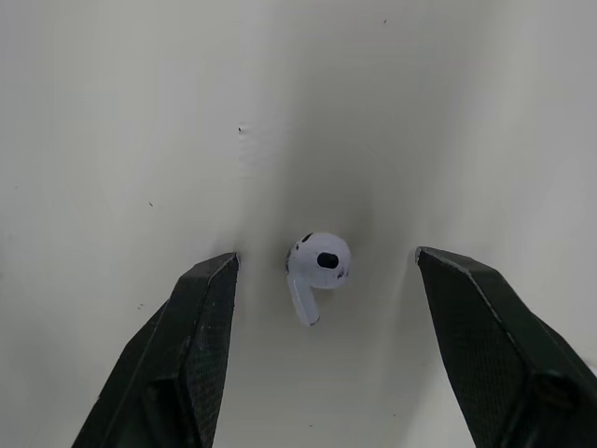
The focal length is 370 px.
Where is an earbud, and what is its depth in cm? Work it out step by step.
Pixel: (318, 261)
Opposite edges: (293, 301), (337, 236)
Size in the image = sqrt((337 - 293)^2 + (301 - 236)^2) = 78 px
Actual size ≈ 2.2 cm
Distance from the camera = focal length * actual size / size in the image = 370 * 2.2 / 78 = 10.4 cm
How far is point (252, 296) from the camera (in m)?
0.107
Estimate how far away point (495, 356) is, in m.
0.065
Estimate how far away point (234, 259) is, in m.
0.102
